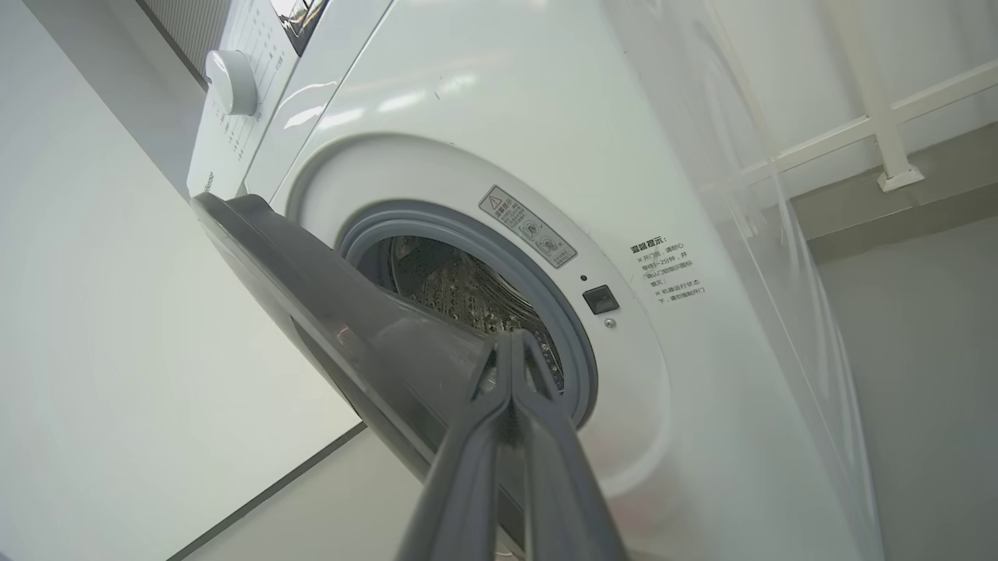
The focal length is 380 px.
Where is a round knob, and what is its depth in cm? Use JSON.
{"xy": [231, 82], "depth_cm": 29.5}
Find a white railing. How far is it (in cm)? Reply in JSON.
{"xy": [880, 125], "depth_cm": 63.2}
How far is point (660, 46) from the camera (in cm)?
19.5
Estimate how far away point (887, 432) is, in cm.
43.0
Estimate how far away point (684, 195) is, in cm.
18.1
